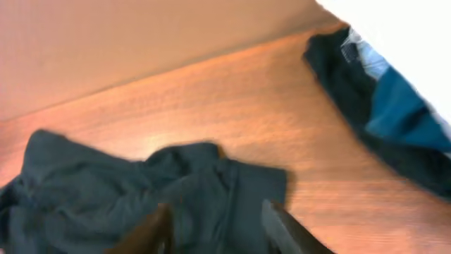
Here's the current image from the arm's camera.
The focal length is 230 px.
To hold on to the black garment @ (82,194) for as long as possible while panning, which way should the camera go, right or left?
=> left
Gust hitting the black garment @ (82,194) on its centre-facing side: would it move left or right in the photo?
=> left
